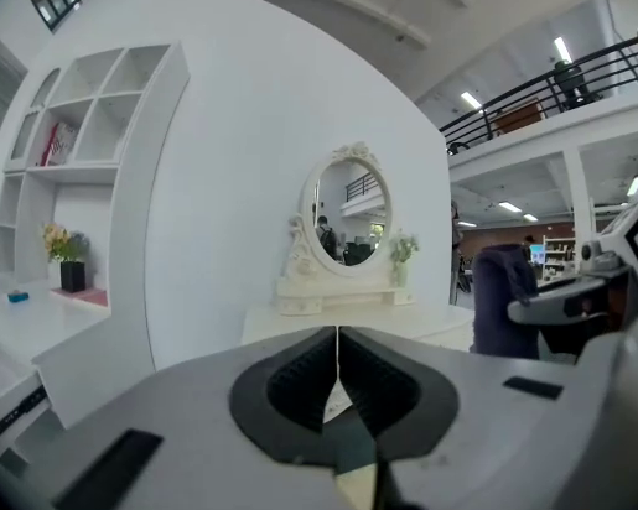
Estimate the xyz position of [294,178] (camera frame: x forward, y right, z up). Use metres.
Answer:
(0.874, -0.127, 0.376)

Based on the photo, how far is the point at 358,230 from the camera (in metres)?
0.99

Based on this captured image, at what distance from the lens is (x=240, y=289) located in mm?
842

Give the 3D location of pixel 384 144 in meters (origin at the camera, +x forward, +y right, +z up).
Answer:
(1.012, 0.414, 0.703)

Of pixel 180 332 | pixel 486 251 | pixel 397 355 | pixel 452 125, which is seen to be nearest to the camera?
pixel 397 355

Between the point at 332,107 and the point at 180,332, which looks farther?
the point at 332,107

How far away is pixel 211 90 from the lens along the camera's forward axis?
0.71 meters

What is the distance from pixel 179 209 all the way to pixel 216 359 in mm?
931

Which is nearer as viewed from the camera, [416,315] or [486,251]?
[486,251]

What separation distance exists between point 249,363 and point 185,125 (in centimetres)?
113.2

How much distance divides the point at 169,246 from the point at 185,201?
222mm

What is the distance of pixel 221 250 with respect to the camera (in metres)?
0.81

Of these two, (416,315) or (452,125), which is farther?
(452,125)

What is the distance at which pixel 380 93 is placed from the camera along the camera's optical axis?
3.271 feet

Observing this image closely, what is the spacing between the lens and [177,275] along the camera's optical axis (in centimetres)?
75.8

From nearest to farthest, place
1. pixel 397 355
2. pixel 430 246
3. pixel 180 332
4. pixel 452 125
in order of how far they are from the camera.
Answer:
pixel 397 355 → pixel 180 332 → pixel 430 246 → pixel 452 125

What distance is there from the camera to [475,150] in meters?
2.23

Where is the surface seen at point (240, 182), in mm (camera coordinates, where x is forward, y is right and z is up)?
(808, -373, 334)

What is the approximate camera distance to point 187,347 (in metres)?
0.78

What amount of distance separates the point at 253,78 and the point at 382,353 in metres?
1.29

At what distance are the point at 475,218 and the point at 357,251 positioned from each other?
640.5cm

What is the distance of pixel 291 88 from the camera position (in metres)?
0.82

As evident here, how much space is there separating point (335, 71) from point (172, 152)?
3.616 feet
